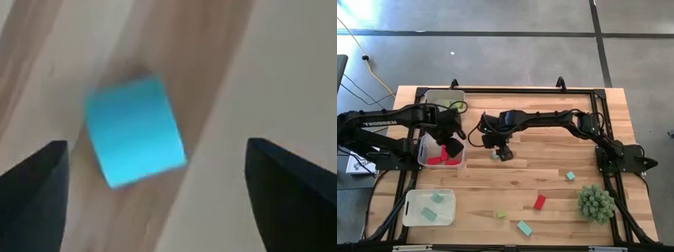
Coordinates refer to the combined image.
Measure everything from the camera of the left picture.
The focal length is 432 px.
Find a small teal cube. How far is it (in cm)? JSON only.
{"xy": [135, 131], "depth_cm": 15.3}
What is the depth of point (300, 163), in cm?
8.9
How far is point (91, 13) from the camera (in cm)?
16.9
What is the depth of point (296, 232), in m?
0.081
